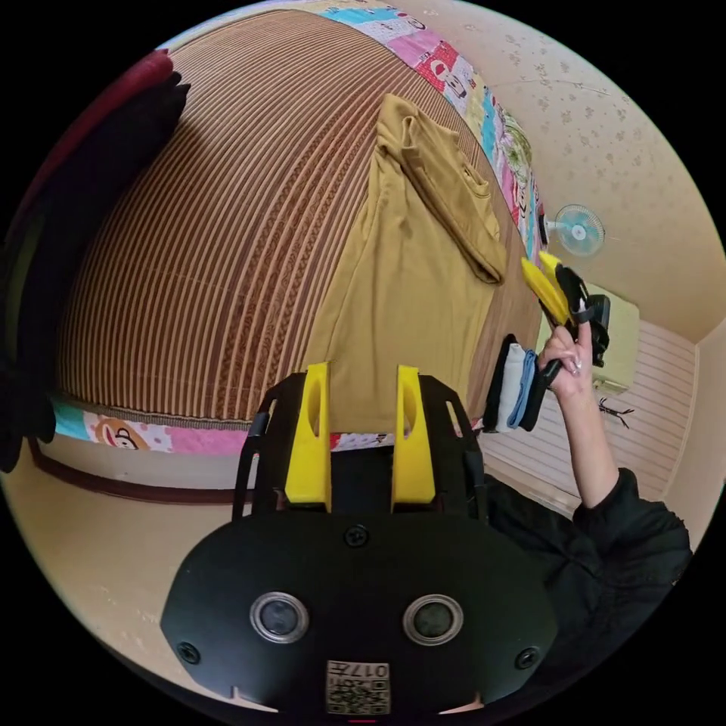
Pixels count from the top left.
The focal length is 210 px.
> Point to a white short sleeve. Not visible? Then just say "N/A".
N/A
> Locate the woven mat with one point. Not visible? Then just say "N/A".
<211, 228>
> Find the yellow long sleeve shirt. Give the pixel, then the depth in m. Not visible? Then just say "N/A".
<407, 286>, 0.33 m
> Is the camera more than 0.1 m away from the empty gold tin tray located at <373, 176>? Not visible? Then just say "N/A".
N/A
